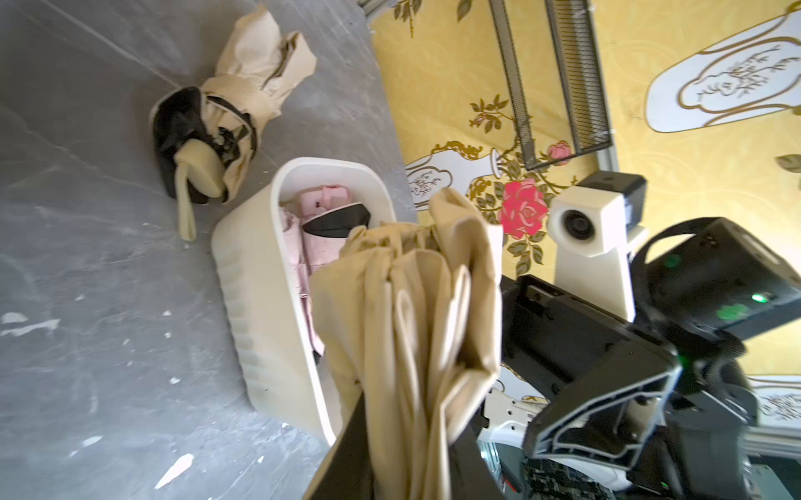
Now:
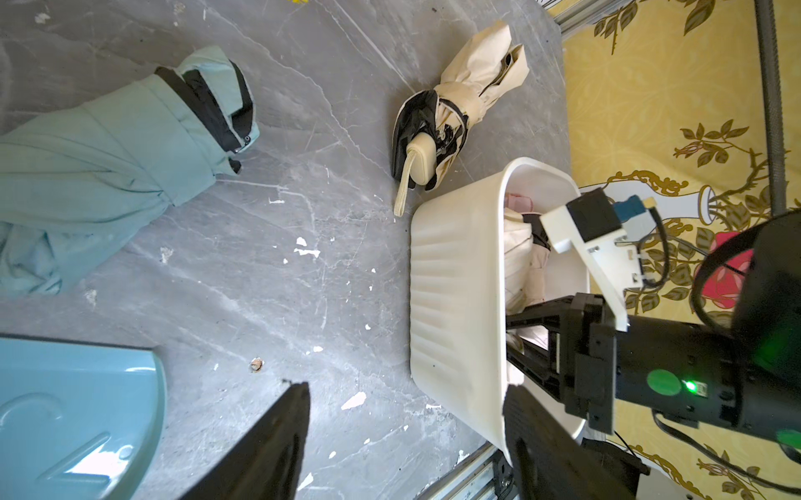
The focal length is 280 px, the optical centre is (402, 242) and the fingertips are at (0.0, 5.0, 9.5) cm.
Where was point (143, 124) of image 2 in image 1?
out of view
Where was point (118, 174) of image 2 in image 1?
out of view
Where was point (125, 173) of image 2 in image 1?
out of view
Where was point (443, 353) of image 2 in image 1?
[266, 375]
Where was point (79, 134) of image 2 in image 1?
out of view
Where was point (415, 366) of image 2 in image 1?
[253, 395]
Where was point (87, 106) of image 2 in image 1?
out of view
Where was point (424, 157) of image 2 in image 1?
[200, 168]
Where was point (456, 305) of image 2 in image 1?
[257, 325]
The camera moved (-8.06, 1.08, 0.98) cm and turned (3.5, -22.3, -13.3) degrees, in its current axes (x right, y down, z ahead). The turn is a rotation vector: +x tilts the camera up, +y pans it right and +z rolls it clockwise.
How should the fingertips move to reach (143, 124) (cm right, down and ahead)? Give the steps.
Match in image 1: out of view, so can't triangulate
Depth ~ 15.3 cm
Right of the camera ~ -14.2 cm
Down from the camera ~ -6.1 cm
From the fingertips = (right, down, depth) - fingertips = (-14.2, -6.1, 15.3) - (0.0, 5.0, 9.5) = (-14.2, -11.1, 5.8) cm
Between the fingers? no
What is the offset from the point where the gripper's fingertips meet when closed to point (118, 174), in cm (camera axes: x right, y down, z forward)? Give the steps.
Match in image 1: out of view, so can't triangulate
Depth ~ 14.8 cm
Right of the camera ~ -15.1 cm
Down from the camera ~ -3.4 cm
From the fingertips = (right, down, depth) - fingertips = (-15.1, -3.4, 14.8) - (0.0, 5.0, 9.5) = (-15.1, -8.4, 5.3) cm
Between the fingers? no
